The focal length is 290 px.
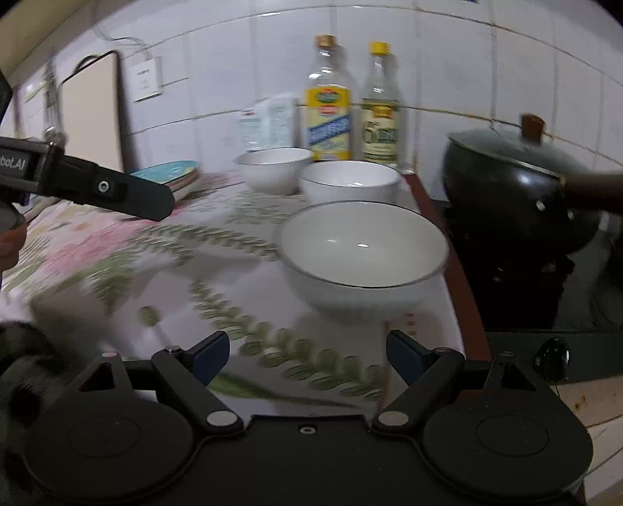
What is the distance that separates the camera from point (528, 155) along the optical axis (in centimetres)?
23.8

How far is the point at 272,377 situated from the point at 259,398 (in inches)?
0.67

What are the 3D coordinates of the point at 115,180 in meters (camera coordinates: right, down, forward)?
(-0.094, -0.044, 0.114)

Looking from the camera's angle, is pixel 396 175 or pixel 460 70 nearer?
pixel 396 175

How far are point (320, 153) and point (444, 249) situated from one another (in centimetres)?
35.6

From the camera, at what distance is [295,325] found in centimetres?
20.9

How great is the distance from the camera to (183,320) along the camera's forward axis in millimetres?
216

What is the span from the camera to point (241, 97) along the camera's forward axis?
49.0cm

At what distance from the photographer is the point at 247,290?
245 millimetres

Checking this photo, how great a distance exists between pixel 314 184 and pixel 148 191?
0.618 ft

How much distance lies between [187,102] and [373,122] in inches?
15.42

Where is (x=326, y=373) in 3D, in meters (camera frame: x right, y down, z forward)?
(0.012, 0.066, 0.177)

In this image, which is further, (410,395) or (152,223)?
(152,223)

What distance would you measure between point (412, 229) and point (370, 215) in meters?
0.039

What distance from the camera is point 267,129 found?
1.597 feet

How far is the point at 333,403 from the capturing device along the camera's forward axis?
0.161 m

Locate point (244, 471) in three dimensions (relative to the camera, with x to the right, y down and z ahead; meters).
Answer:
(-0.011, 0.037, 0.043)

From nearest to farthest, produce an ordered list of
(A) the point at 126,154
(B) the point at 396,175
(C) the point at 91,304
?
(C) the point at 91,304
(B) the point at 396,175
(A) the point at 126,154

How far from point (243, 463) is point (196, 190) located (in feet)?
1.692

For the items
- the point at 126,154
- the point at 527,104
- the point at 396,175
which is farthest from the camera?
the point at 126,154

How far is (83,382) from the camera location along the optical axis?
0.198 feet

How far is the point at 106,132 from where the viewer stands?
52.2 cm

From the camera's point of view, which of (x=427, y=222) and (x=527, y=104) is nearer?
(x=427, y=222)
